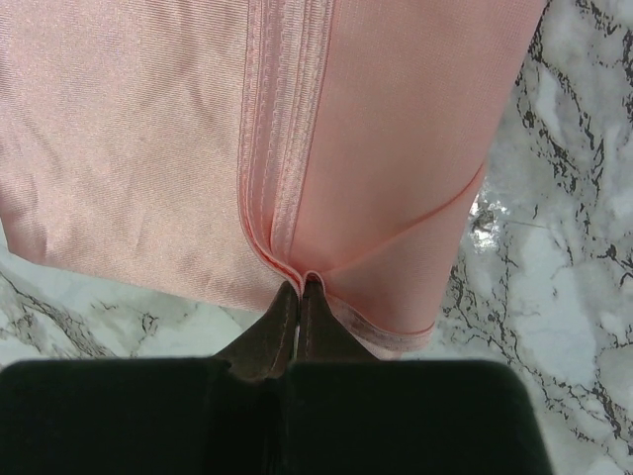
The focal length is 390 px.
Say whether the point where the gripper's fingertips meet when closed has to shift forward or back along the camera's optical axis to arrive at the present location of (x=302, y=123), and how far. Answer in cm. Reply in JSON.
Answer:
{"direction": "back", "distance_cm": 2.6}

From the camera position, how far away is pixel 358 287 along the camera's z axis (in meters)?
0.141

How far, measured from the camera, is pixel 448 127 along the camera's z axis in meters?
0.115

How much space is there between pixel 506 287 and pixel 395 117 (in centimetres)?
7.4

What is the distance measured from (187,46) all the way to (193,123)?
2.3 centimetres

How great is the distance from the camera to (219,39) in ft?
0.384

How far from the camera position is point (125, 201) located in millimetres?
146

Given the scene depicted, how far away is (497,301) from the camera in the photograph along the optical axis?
0.143 meters

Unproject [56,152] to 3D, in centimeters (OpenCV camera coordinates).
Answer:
(-9.7, -3.2, 14.2)

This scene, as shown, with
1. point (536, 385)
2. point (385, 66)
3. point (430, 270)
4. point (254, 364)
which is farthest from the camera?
point (536, 385)

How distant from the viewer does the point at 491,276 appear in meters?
0.139

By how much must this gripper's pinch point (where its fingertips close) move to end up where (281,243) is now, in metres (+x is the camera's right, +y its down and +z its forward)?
(-0.008, -0.018, -0.009)

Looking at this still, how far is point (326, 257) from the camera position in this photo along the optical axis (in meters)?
0.141

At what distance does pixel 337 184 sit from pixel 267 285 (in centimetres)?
5.0

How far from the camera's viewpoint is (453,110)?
0.113 meters

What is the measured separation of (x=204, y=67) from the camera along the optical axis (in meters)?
0.122

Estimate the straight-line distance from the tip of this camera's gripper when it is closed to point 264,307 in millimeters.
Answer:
19

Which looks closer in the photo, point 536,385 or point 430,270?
point 430,270

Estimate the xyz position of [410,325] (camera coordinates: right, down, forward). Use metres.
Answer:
(0.034, 0.032, 0.144)

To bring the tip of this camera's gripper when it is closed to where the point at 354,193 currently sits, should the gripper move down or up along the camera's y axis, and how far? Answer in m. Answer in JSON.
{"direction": "up", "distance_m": 0.035}

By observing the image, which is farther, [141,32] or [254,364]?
[141,32]

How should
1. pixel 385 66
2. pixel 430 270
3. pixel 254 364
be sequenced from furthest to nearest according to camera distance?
1. pixel 430 270
2. pixel 385 66
3. pixel 254 364

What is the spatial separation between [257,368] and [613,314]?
0.134m

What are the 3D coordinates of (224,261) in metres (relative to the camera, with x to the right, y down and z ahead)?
(-0.037, 0.009, 0.149)

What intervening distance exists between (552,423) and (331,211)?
135 millimetres

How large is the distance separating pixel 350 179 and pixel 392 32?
0.044m

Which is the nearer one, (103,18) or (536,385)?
(103,18)
